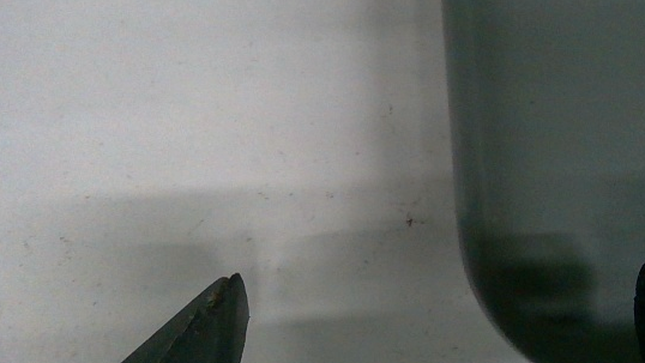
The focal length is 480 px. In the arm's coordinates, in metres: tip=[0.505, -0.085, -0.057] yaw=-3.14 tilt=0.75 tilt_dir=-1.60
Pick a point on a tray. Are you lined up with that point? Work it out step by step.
Tray: pixel (597, 98)
Going straight down, the gripper lands at: (428, 286)
Error right in the image ≈ 0.044 m
Error up in the image ≈ 0.045 m
Image right, in the arm's axes = (cos(yaw), sin(yaw)) = (cos(-3.14), sin(-3.14)) = (-1.000, -0.002)
Image up, in the arm's axes = (-sin(yaw), cos(yaw)) = (0.002, -1.000)
Move = error right × image right + error up × image up = 0.044 × (-1.000, -0.002) + 0.045 × (0.002, -1.000) = (-0.044, -0.045) m
Goal = tip + move = (0.505, -0.085) + (-0.044, -0.045) = (0.461, -0.130) m
Length of the move = √((-0.044)² + (-0.045)²) = 0.063 m
Lined up (within 0.02 m)? 0.063 ≥ 0.02, so no
